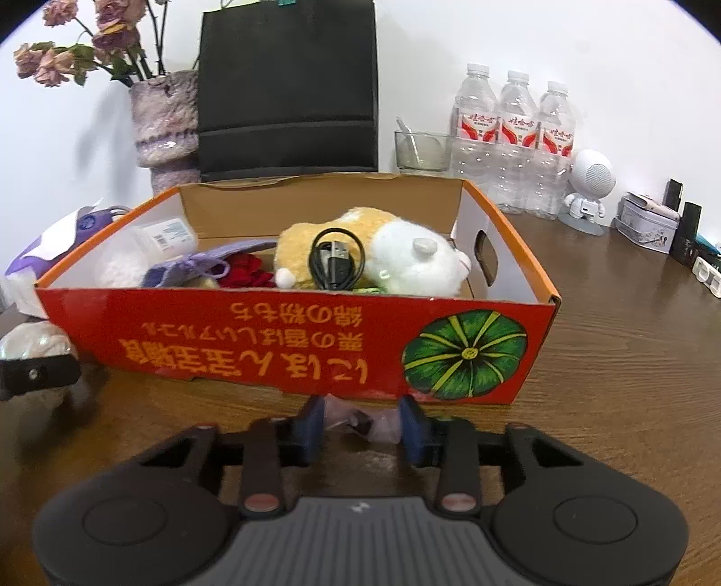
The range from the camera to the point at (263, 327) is 0.147 m.
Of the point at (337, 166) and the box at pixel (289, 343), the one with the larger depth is the point at (337, 166).
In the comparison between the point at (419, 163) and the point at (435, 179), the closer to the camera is the point at (435, 179).
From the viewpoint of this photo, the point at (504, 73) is 0.368 m away.
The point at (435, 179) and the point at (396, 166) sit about 0.210 m from each other.
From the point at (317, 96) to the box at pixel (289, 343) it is 0.351 m.
